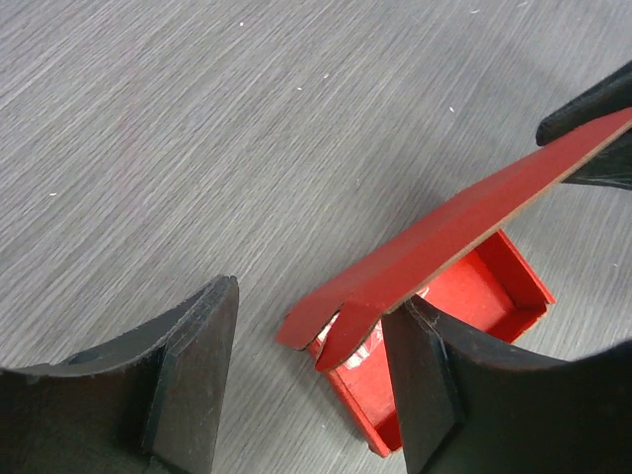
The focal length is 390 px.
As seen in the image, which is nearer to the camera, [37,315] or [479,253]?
[37,315]

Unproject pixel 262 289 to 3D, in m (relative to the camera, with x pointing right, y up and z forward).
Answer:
(-0.030, -0.027, 0.210)

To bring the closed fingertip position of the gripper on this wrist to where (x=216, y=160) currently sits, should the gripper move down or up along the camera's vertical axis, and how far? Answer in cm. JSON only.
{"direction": "up", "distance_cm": 6.3}

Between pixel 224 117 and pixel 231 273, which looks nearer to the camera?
pixel 231 273

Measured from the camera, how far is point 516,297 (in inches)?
9.28

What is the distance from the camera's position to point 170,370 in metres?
0.079

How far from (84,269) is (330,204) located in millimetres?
135

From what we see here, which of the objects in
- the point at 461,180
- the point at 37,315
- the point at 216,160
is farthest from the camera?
the point at 461,180

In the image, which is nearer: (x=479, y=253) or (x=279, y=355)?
(x=279, y=355)

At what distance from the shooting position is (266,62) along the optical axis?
24.6 centimetres

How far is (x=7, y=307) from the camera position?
18.2cm

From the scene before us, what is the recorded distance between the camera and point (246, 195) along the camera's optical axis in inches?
8.73

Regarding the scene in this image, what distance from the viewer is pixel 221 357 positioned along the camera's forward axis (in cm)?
12.2

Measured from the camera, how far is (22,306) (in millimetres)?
184

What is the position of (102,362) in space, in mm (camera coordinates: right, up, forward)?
(-38, -22, 68)

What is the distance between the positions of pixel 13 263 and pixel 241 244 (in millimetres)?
110

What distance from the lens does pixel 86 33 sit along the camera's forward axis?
0.225 meters

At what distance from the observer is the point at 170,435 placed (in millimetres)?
78

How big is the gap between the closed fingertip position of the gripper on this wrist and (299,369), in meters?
0.075

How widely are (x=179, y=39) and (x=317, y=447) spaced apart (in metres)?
0.248

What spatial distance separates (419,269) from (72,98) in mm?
213

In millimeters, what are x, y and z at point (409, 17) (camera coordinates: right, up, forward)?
(68, 163, 282)

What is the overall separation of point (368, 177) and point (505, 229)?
0.321 ft

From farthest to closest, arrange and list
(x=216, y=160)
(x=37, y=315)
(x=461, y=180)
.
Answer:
(x=461, y=180) > (x=216, y=160) > (x=37, y=315)

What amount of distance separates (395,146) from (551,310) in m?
0.145

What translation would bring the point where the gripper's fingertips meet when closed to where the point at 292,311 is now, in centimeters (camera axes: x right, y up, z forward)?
(-0.9, -2.0, 5.5)

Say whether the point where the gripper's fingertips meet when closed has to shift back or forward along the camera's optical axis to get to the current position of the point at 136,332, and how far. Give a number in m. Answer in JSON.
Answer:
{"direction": "back", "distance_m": 0.058}
